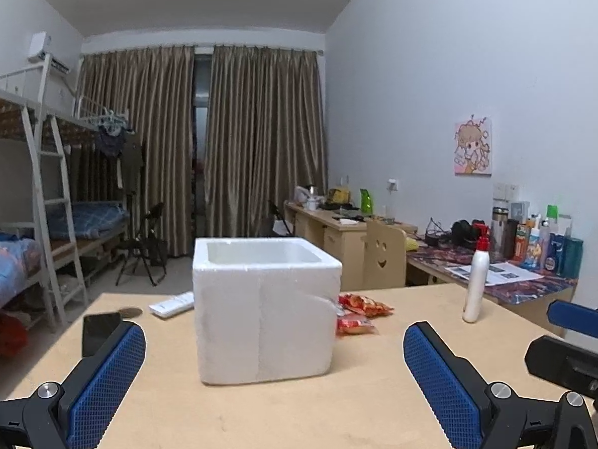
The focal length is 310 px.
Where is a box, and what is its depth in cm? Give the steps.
Position in the image: (264, 310)
Edge pixels: (194, 311), (336, 310)
Apparent span = √((336 - 194)² + (311 - 310)²) = 142 px
Actual span ≈ 17.3 cm
Depth = focal length × actual span / apparent span = 310 × 17.3 / 142 = 37.8 cm
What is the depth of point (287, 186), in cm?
386.3
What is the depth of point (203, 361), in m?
0.351
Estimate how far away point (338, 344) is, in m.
0.481
